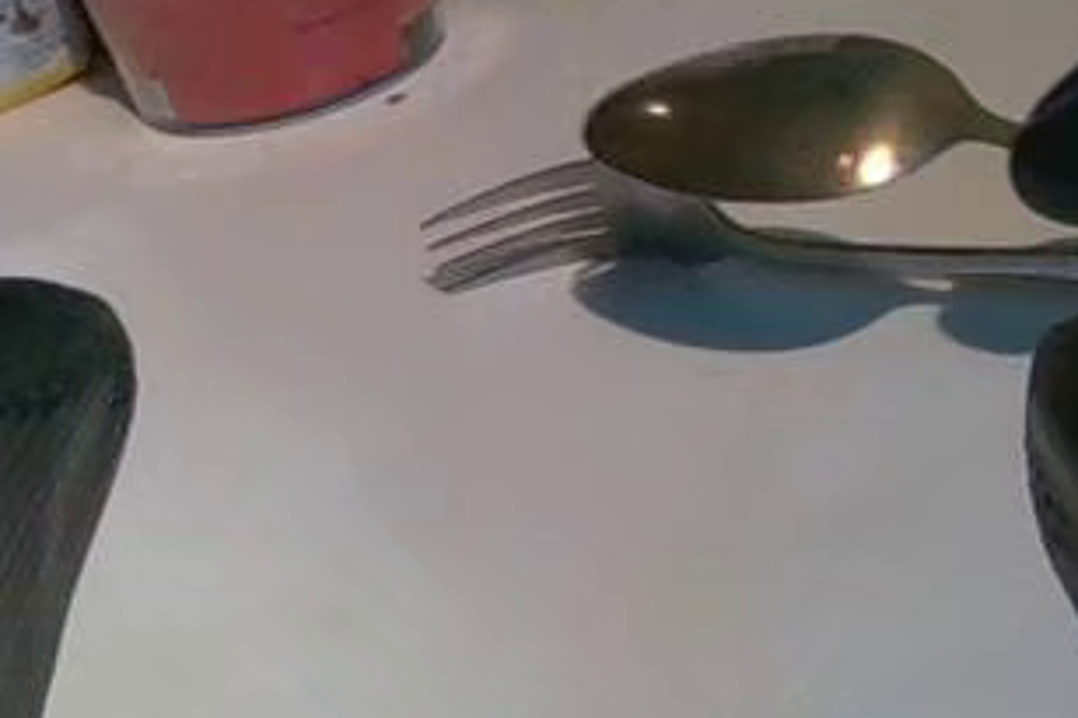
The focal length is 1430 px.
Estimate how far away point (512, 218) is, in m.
0.328
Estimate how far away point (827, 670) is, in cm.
19.3
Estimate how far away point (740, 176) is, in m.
0.234
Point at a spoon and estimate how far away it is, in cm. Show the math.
Position in the image: (778, 120)
Edge pixels: (589, 119), (999, 119)
Size in pixels = 999 − 589 = 410 px
Physical size ≈ 6.8 cm
Depth = focal length × physical size / size in pixels = 1430 × 6.8 / 410 = 23.7 cm
